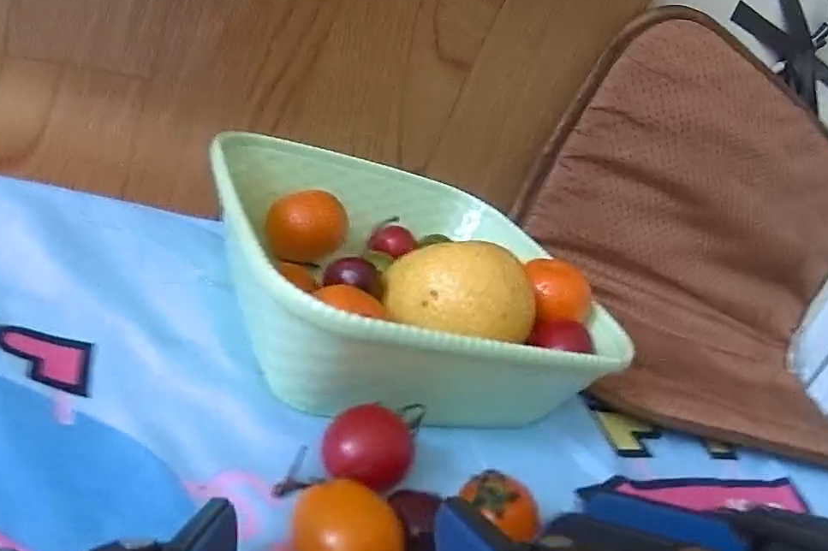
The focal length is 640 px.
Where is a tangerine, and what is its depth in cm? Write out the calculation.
Location: (304, 225)
Edge pixels: (265, 225), (348, 225)
Span in the image = 348 - 265 = 83 px
Actual span: about 4.1 cm
Distance = focal length * actual span / span in the image = 640 * 4.1 / 83 = 31.6 cm
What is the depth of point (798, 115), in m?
0.377
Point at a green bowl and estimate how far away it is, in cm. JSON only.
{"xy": [328, 360], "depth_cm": 20.9}
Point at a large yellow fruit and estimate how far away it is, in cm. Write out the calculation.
Location: (470, 287)
Edge pixels: (384, 275), (533, 296)
Span in the image = sqrt((533 - 384)^2 + (296 - 275)^2) = 150 px
Actual span: about 6.0 cm
Distance = focal length * actual span / span in the image = 640 * 6.0 / 150 = 25.6 cm
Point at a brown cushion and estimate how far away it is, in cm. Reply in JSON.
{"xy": [708, 206], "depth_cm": 41.7}
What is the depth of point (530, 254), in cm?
33.5
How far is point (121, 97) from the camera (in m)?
0.326
